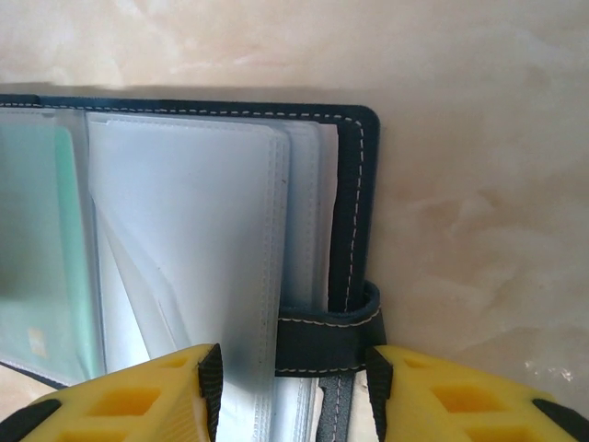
- what is distance of the spot at pixel <258, 366> to the camera
No need to be exact.
- About 9 centimetres.
- How far is the spot at pixel <93, 343> from where the picture was taken? No need to be exact.
- About 12 centimetres.
- Who's closer to the camera, the spot at pixel <14, 397> or the spot at pixel <297, 189>?
- The spot at pixel <297, 189>.
- Would the spot at pixel <538, 122> be more than 10 centimetres from the camera in this shot? True or false?
- False.
